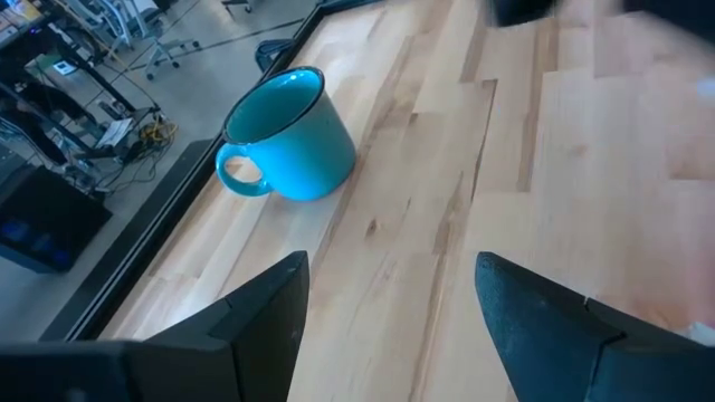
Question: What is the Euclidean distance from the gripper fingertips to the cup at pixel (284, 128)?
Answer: The cup at pixel (284, 128) is 8.9 inches away.

